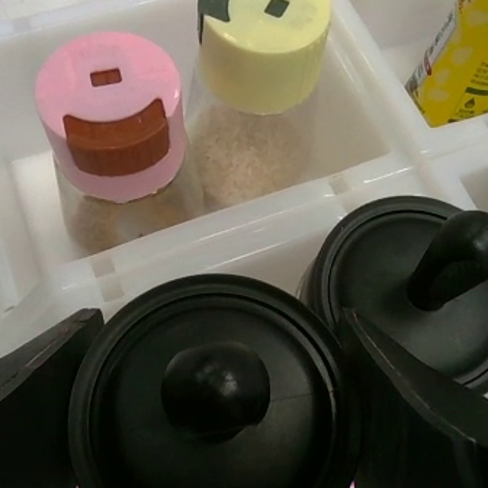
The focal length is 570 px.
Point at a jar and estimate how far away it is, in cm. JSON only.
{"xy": [106, 92], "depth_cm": 17.8}
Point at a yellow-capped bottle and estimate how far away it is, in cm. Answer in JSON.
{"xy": [265, 7], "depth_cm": 19.6}
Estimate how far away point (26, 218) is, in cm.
27.4
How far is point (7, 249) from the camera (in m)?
0.23
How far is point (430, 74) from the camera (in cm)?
25.0
